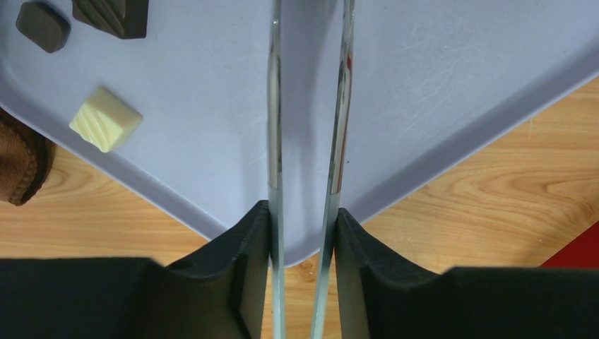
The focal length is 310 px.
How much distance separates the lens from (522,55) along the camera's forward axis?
0.455 ft

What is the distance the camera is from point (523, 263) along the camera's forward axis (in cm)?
22.2

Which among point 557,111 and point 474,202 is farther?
point 474,202

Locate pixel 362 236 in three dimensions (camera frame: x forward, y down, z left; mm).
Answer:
(101, 21, -19)

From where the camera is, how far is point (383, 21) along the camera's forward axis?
0.445ft

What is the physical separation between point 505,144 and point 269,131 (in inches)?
5.21

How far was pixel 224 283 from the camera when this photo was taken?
6.4 cm

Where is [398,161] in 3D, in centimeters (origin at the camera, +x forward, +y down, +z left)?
(17.7, -0.7, -5.4)

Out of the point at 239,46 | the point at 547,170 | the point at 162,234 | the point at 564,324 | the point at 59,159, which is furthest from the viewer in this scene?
the point at 162,234

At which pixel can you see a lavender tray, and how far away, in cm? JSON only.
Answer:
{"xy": [437, 63], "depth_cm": 14.4}

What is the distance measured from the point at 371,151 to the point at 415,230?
75 millimetres

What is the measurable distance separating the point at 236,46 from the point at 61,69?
0.097 metres

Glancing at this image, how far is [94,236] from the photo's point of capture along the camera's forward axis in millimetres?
242

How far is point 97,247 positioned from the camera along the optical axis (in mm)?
249

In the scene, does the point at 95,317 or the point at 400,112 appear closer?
the point at 95,317

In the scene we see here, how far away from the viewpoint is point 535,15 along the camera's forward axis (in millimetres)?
129

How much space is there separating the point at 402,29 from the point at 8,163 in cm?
23.3

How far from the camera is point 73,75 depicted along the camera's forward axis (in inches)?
6.35
